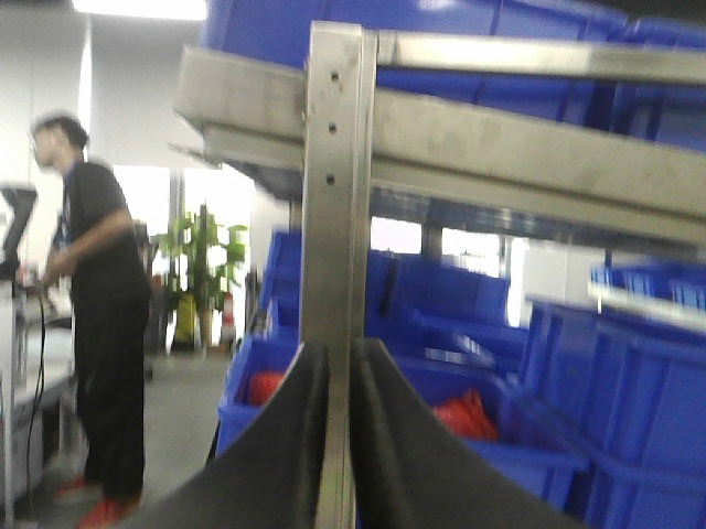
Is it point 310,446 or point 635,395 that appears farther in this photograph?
point 635,395

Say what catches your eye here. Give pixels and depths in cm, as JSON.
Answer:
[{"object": "rack post", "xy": [332, 166], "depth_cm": 54.3}]

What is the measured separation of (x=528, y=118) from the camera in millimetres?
625

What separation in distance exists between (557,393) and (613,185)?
0.427 metres

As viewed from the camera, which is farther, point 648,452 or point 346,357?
point 648,452

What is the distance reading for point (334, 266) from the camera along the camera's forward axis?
550 mm

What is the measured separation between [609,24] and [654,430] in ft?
1.693

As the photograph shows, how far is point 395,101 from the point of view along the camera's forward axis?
56.1 cm

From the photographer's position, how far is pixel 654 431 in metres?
0.695

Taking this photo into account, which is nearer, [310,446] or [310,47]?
[310,446]

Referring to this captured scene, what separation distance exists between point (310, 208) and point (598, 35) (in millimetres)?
443

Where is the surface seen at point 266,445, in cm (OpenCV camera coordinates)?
(-1.0, 2.8, 7.5)

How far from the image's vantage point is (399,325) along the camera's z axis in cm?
120.8

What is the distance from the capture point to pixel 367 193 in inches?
21.58

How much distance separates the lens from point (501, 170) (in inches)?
22.82

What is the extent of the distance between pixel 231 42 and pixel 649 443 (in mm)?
712

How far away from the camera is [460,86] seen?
65.2cm

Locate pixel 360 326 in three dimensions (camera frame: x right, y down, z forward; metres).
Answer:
(0.020, 0.088, 0.552)
